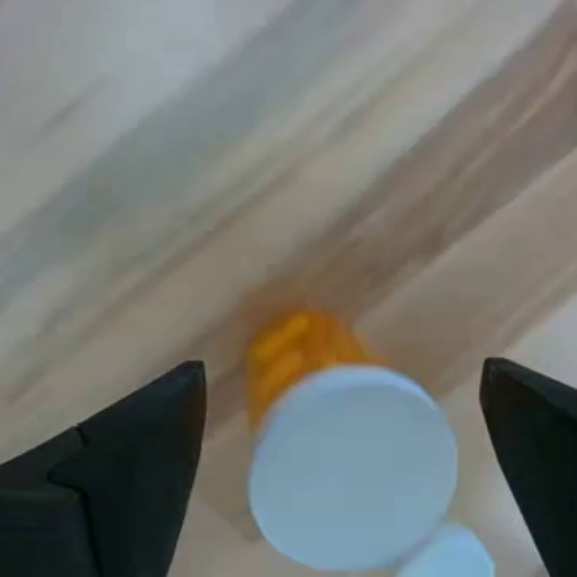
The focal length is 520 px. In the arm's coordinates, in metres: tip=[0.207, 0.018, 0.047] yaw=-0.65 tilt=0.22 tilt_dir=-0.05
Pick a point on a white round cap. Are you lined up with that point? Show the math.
White round cap: pixel (353, 459)
Spot straight below the gripper: (345, 383)
Error right in the image ≈ 0.001 m
Error up in the image ≈ -0.015 m
Image right, in the arm's axes = (cos(yaw), sin(yaw)) = (cos(-0.65), sin(-0.65)) = (0.796, -0.605)
Image up, in the arm's axes = (-sin(yaw), cos(yaw)) = (0.605, 0.796)
Move = error right · image right + error up · image up = 0.001 · (0.796, -0.605) + (-0.015) · (0.605, 0.796) = (-0.008, -0.013) m
Goal = tip + move = (0.207, 0.018) + (-0.008, -0.013) = (0.199, 0.005) m
Distance to move = √((-0.008)² + (-0.013)²) = 0.015 m
Lined up (within 0.02 m)? 0.015 < 0.02, so yes
